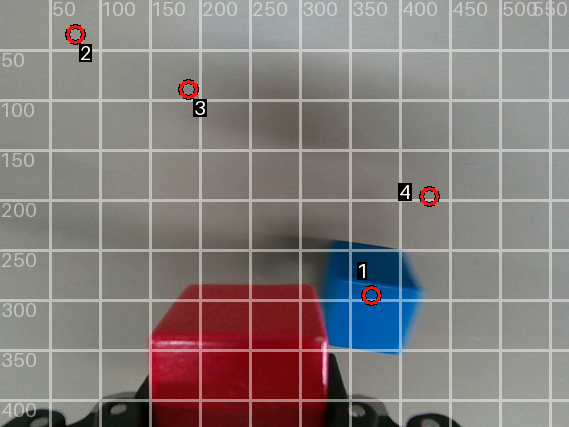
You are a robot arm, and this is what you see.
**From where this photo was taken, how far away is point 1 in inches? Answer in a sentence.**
Looking through the camera, point 1 is about 9.1 inches away.

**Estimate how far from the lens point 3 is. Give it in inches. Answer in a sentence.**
The estimated depth of point 3 from the camera is 9.4 inches.

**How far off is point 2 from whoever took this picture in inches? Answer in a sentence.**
The range from the camera to point 2 is 9.0 inches.

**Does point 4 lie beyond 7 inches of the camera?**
yes

